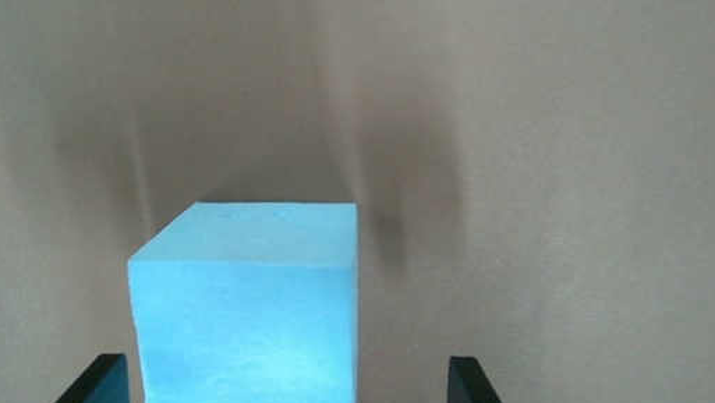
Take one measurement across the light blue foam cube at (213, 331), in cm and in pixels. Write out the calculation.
Real size ~ 6.1 cm
Endpoints: (135, 331), (356, 331)
Size in pixels = 356 - 135 = 221 px
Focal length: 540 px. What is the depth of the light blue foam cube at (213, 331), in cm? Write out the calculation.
Depth = focal length * real size / size in pixels = 540 * 6.1 / 221 = 14.9 cm
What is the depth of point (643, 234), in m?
0.182
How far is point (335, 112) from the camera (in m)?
0.188
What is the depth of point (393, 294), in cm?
20.0
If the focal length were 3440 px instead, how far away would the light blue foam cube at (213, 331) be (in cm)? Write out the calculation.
Depth = focal length * real size / size in pixels = 3440 * 6.1 / 221 = 95.0 cm
